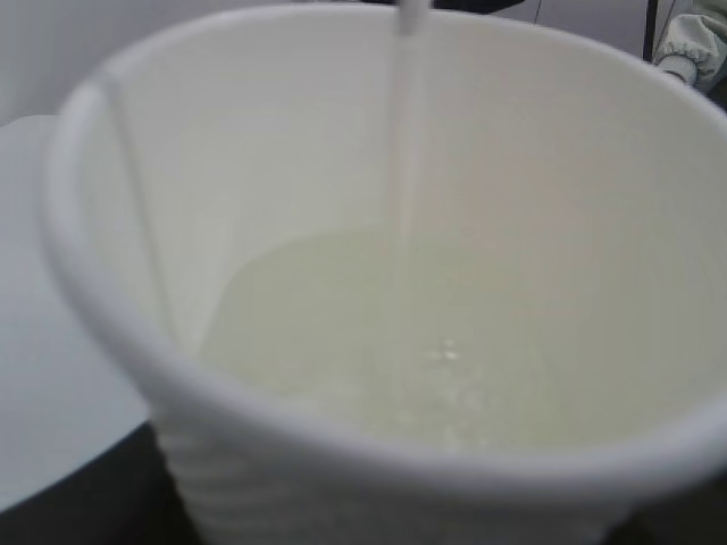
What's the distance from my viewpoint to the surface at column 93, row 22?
586 mm.
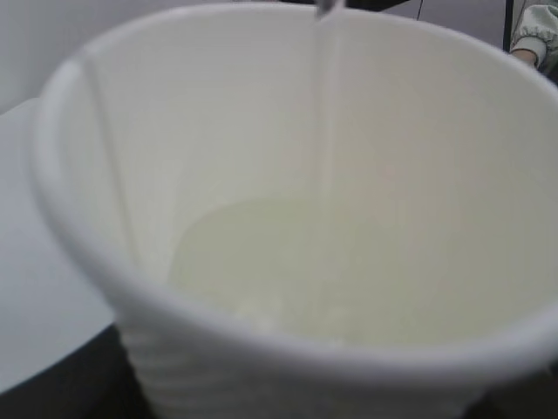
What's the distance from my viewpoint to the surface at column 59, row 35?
586 mm.
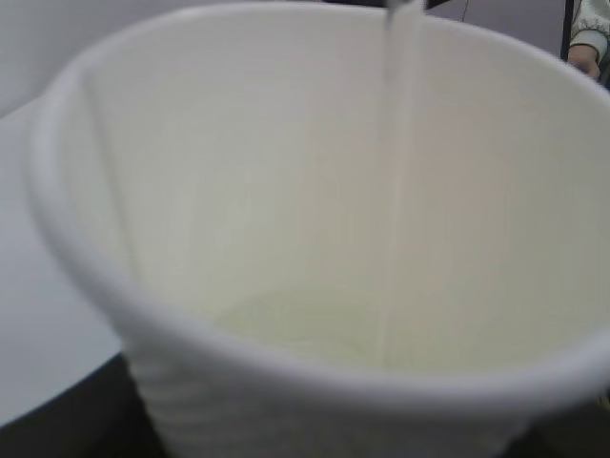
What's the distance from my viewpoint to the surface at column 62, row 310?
329 mm.
